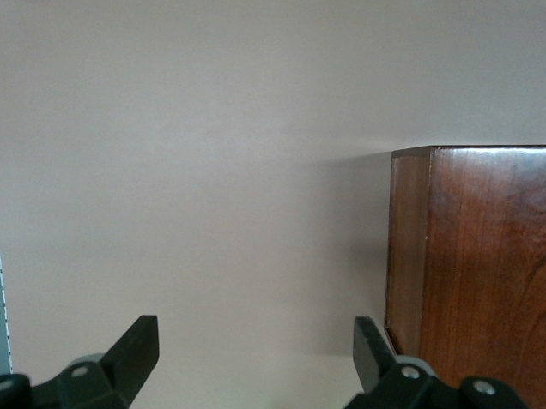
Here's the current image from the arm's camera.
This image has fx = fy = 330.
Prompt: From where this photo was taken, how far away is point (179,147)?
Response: ~658 millimetres

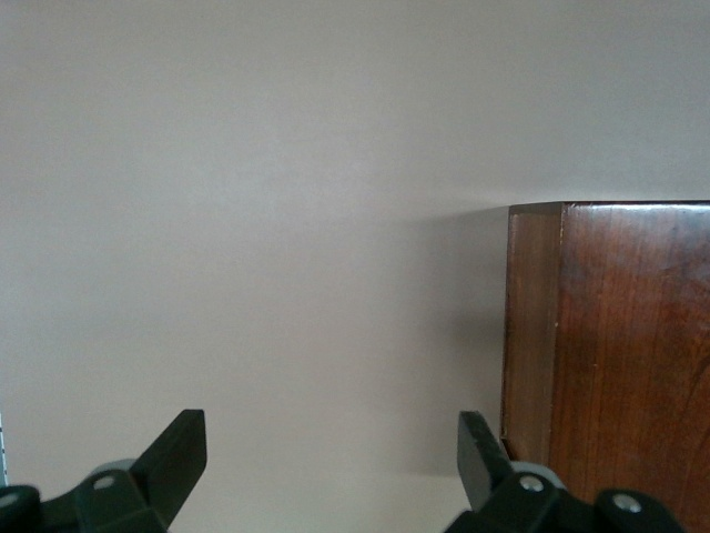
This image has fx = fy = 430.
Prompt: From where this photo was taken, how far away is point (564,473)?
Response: ~418 millimetres

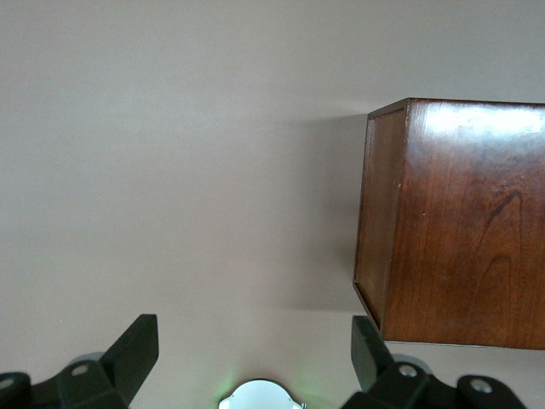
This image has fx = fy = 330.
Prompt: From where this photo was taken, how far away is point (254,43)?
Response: ~615 millimetres

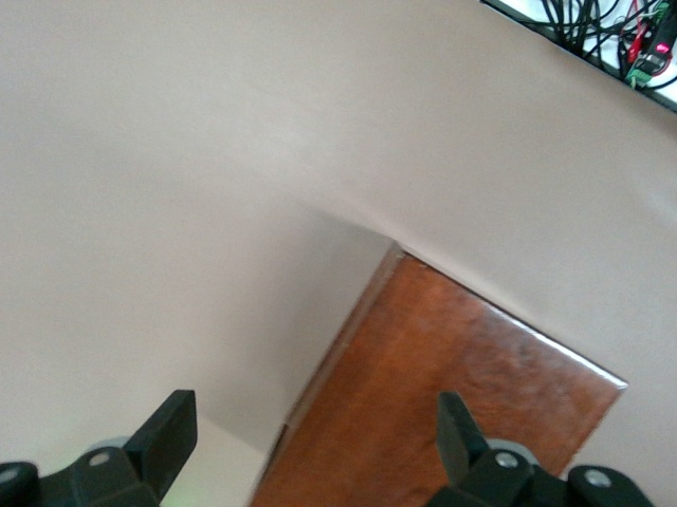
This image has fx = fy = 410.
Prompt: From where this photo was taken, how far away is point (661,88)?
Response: ~569 millimetres

